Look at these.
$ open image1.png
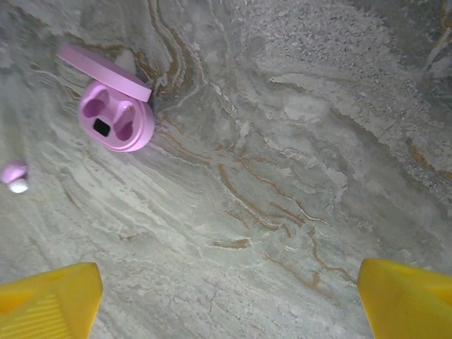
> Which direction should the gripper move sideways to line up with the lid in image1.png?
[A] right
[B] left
[B] left
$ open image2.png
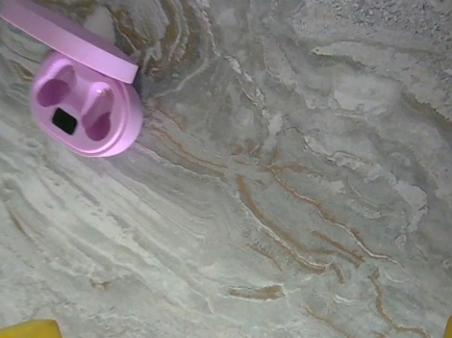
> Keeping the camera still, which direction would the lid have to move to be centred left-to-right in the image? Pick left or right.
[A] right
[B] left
[A] right
